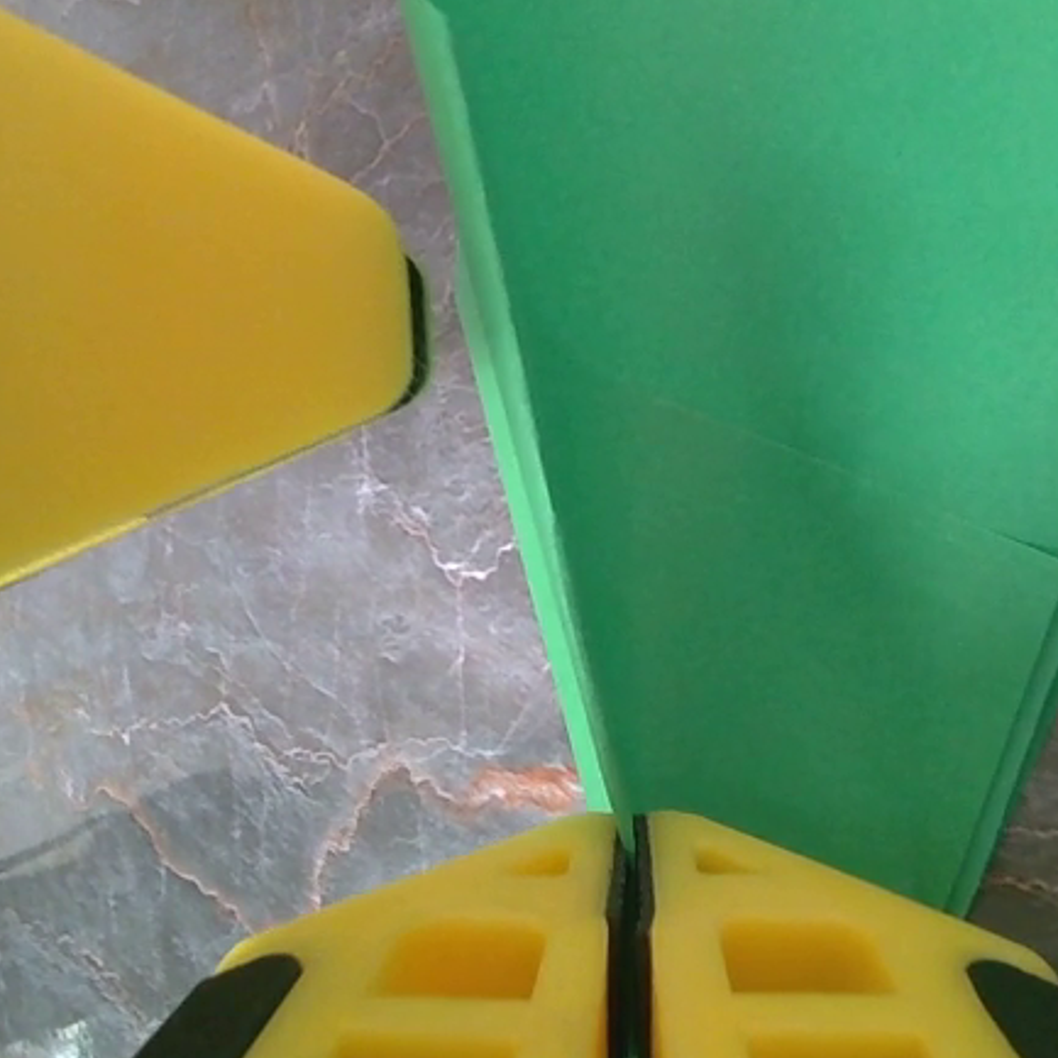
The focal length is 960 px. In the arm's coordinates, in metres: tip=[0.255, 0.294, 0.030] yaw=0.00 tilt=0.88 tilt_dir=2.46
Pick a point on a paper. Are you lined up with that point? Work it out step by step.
Paper: at (871, 284)
Where the gripper would land if lowered vertically: (725, 825)
Error right in the image ~ 0.022 m
Error up in the image ~ 0.054 m
Image right, in the arm's axes = (cos(yaw), sin(yaw)) = (cos(0.00), sin(0.00)) = (1.000, 0.000)
Image up, in the arm's axes = (-sin(yaw), cos(yaw)) = (0.000, 1.000)
Move = error right * image right + error up * image up = 0.022 * (1.000, 0.000) + 0.054 * (0.000, 1.000) = (0.022, 0.054) m
New position = tip + move = (0.255, 0.294) + (0.022, 0.054) = (0.277, 0.348) m
Distance to move = sqrt(0.022**2 + 0.054**2) = 0.058 m
Lined up (within 0.02 m)? 0.058 >= 0.02, so no
